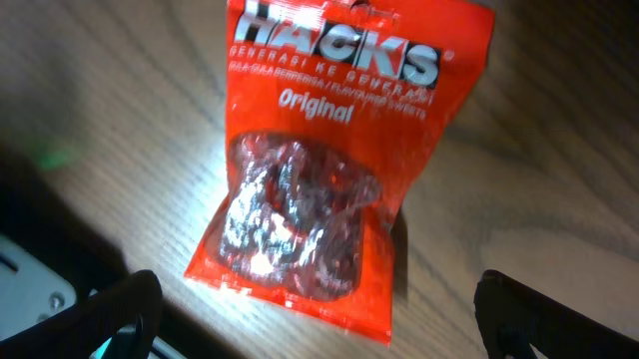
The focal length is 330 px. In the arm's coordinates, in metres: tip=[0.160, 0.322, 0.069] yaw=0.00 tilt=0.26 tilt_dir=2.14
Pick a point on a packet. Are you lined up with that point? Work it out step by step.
Packet: pixel (353, 73)
Spot straight below the gripper: (332, 236)
Error right in the image ≈ 0.008 m
Error up in the image ≈ 0.068 m
Image right, in the arm's axes = (cos(yaw), sin(yaw)) = (cos(0.00), sin(0.00)) = (1.000, 0.000)
Image up, in the arm's axes = (-sin(yaw), cos(yaw)) = (0.000, 1.000)
Move = error right · image right + error up · image up = 0.008 · (1.000, 0.000) + 0.068 · (0.000, 1.000) = (0.008, 0.068) m
New position = tip + move = (0.160, 0.322) + (0.008, 0.068) = (0.168, 0.390) m
Length of the move = √(0.008² + 0.068²) = 0.068 m
Lined up (within 0.02 m)? 0.068 ≥ 0.02, so no
